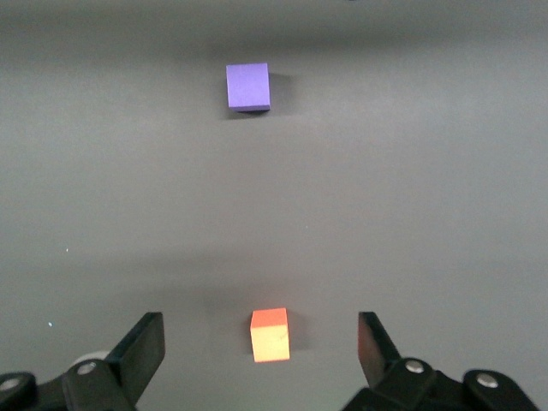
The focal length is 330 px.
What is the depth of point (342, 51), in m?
0.534
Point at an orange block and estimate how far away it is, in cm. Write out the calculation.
Location: (269, 323)
Opposite edges: (267, 310), (271, 360)
Size in pixels = sqrt((271 - 267)^2 + (360 - 310)^2) = 50 px
Physical size: about 8.3 cm
Depth = focal length * physical size / size in pixels = 330 * 8.3 / 50 = 54.8 cm
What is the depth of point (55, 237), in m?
0.587
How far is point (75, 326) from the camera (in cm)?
61.4
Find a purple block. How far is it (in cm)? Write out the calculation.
Location: (248, 87)
Opposite edges: (227, 89), (268, 86)
Size in pixels = sqrt((268 - 227)^2 + (89 - 86)^2) = 41 px
Physical size: about 6.1 cm
Depth = focal length * physical size / size in pixels = 330 * 6.1 / 41 = 49.1 cm
